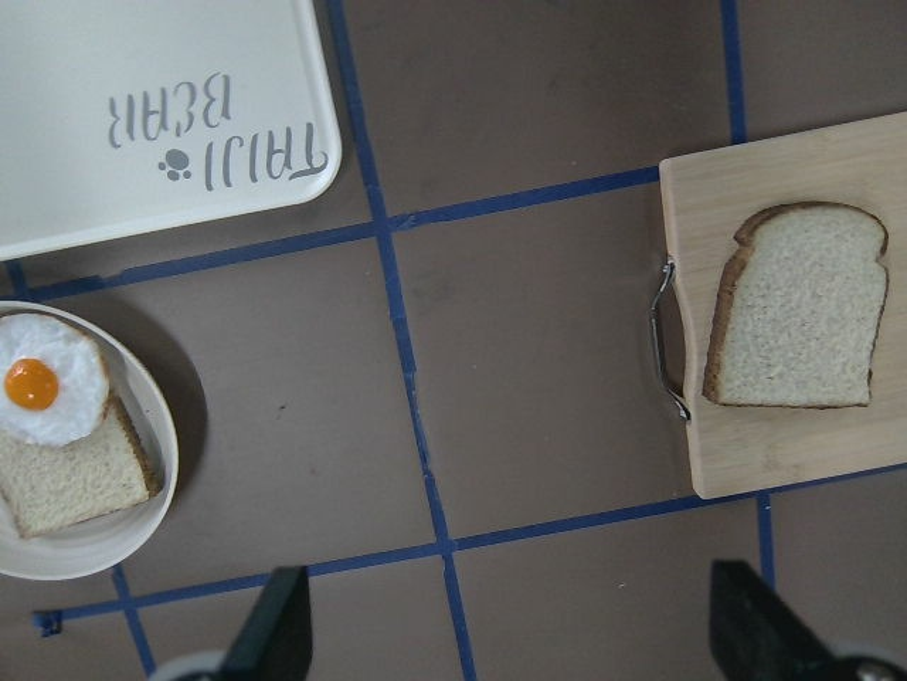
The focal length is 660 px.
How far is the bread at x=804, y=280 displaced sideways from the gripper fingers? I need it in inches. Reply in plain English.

Laterally, the bread at x=804, y=280 lies away from the gripper tips by 8.4 in to the right.

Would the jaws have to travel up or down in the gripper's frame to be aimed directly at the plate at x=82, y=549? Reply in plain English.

In gripper coordinates, pointing straight at the plate at x=82, y=549 requires the gripper to move down.

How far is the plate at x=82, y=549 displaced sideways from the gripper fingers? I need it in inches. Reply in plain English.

Laterally, the plate at x=82, y=549 lies away from the gripper tips by 11.0 in to the left.

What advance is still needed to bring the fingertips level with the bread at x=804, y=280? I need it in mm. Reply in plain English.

In the gripper's forward direction, the gap from the tips to the bread at x=804, y=280 measures 277 mm.

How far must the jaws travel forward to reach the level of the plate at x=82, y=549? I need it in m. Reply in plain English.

The approach-axis offset between the TCP and the plate at x=82, y=549 is 0.297 m.

